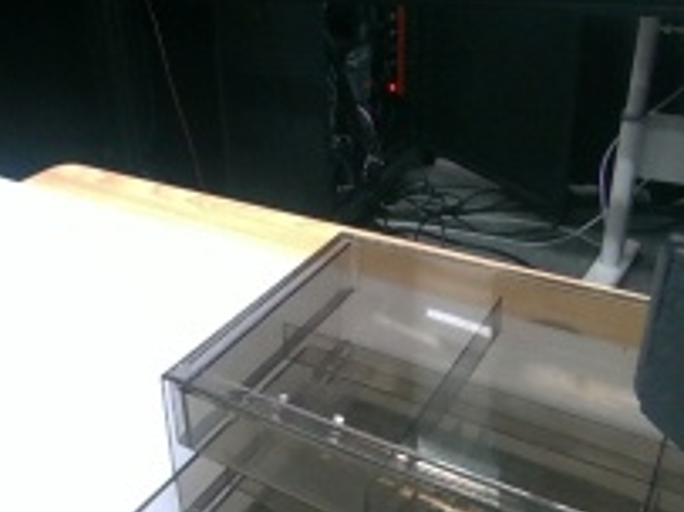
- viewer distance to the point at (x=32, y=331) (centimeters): 46
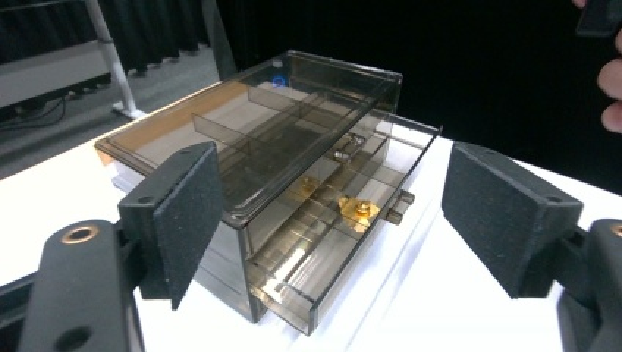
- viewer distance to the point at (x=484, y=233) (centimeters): 10
